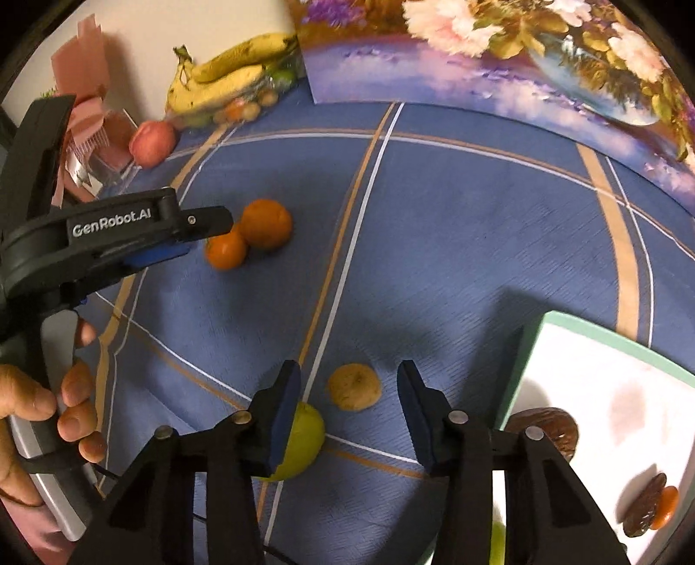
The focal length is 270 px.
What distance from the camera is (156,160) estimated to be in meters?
0.281

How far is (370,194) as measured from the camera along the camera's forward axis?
0.175 metres

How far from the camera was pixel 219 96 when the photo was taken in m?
0.220

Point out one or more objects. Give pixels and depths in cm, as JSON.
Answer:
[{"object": "small tan fruit", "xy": [354, 386], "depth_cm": 12.2}, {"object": "green fruit", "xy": [304, 439], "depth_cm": 11.0}, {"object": "brown fruit", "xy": [552, 428], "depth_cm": 8.4}]

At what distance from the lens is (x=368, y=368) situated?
5.11 inches

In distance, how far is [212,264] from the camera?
6.64 inches

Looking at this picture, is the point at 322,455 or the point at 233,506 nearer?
the point at 233,506

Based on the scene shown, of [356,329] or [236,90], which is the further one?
[236,90]

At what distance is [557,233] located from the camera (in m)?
0.134

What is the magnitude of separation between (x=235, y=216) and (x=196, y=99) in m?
0.210

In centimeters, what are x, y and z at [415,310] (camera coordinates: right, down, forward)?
(3.8, 0.7, 14.4)

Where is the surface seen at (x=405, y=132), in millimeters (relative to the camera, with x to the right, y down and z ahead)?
(50, -142, 193)

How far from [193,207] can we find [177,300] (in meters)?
0.098

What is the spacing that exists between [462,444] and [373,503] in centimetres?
9.0

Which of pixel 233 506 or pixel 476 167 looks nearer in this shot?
pixel 233 506

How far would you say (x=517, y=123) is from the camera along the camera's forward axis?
0.178m

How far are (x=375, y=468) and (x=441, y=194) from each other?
0.572 feet

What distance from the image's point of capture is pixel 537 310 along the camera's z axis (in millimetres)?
125
